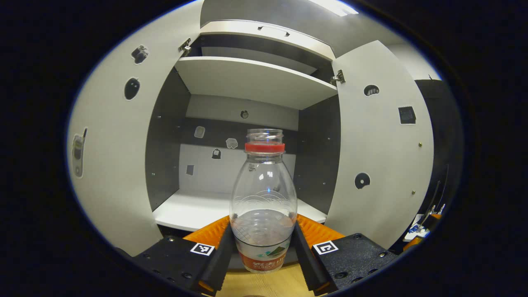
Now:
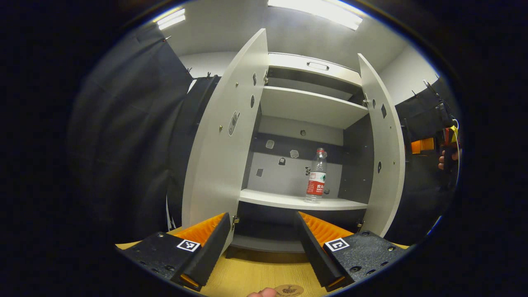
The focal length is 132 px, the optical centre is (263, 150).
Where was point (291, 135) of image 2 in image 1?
[228, 118]
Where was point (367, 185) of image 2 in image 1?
[328, 190]
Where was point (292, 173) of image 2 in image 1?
[230, 168]
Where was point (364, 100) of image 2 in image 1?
[334, 76]
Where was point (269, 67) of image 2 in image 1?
[201, 35]
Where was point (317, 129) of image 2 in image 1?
[263, 109]
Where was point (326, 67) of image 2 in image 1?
[286, 33]
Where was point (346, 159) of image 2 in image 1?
[301, 149]
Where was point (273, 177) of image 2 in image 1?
[207, 174]
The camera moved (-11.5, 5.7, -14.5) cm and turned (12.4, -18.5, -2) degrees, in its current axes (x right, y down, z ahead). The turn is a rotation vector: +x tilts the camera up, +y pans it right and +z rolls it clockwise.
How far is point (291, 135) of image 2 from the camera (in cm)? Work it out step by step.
Same point in image 1: (228, 118)
Lens distortion: too large to triangulate
Estimated depth ≈ 66.5 cm
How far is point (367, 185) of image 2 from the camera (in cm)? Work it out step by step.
Same point in image 1: (328, 190)
Lens distortion: too large to triangulate
Estimated depth ≈ 37.4 cm
